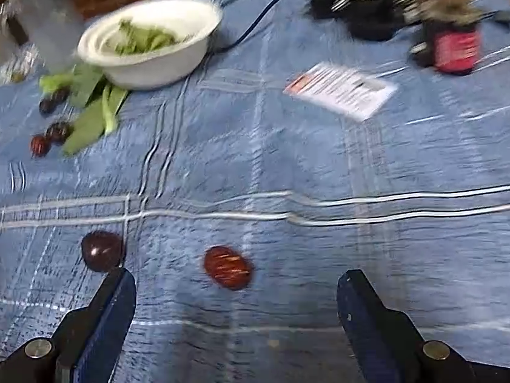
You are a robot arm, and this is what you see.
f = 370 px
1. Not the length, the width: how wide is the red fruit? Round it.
0.02m
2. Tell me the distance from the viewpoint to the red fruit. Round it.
0.19m
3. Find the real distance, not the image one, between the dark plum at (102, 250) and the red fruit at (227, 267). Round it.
0.08m
